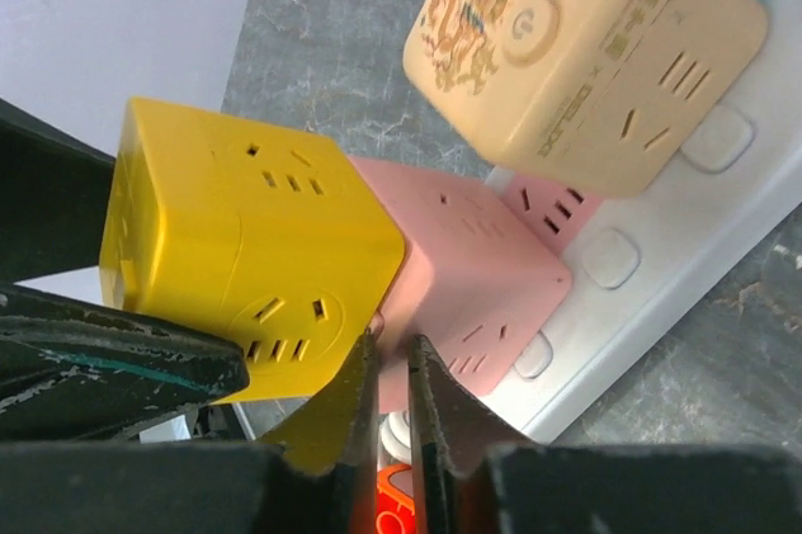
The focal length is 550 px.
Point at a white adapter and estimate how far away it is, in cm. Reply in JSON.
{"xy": [574, 71], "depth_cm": 10.9}
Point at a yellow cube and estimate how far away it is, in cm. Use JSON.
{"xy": [253, 242], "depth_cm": 11.5}
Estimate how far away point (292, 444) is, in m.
0.08
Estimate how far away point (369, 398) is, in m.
0.10
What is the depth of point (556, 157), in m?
0.12
